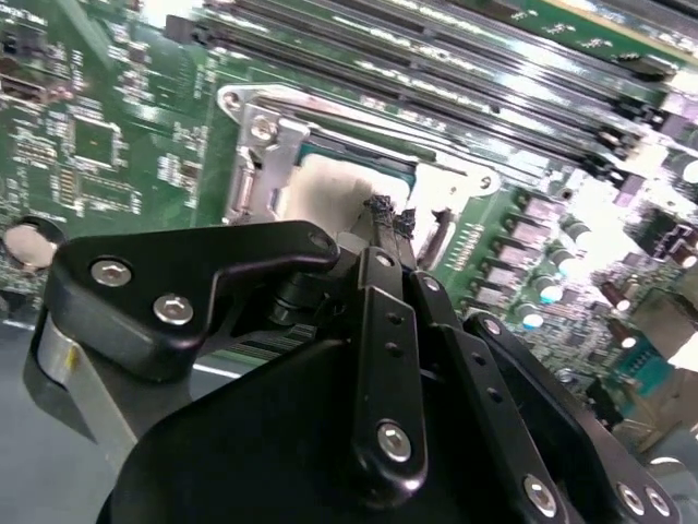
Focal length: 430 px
- Taking depth into account, what's the distance between the surface at (435, 464) and the surface at (15, 219)?
A) 184 millimeters
B) 291 millimeters
C) 461 millimeters
- A
- Tell me how far into the scene the surface at (297, 62) sits, measured from the camera.
A) 245 millimeters
B) 137 millimeters
- B
- The surface at (562, 230) is how far from the camera?
A) 81 millimeters
B) 18 millimeters
C) 39 millimeters
D) 169 millimeters
- D
- how far the surface at (236, 139) from the surface at (118, 61)
A) 28 millimeters
B) 105 millimeters
C) 44 millimeters
D) 68 millimeters
- C
- depth of the surface at (236, 139)
A) 152 millimeters
B) 71 millimeters
- A
